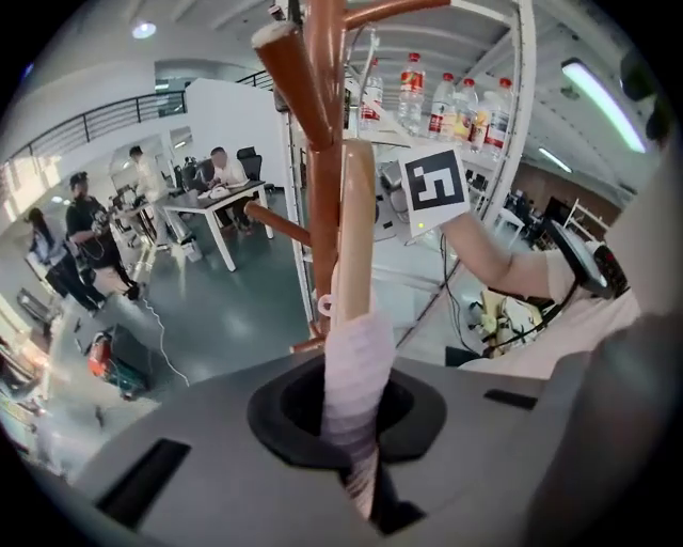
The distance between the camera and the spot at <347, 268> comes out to 7.6 cm.
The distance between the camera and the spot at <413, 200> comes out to 14.9 cm.
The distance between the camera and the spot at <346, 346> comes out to 6.5 cm.
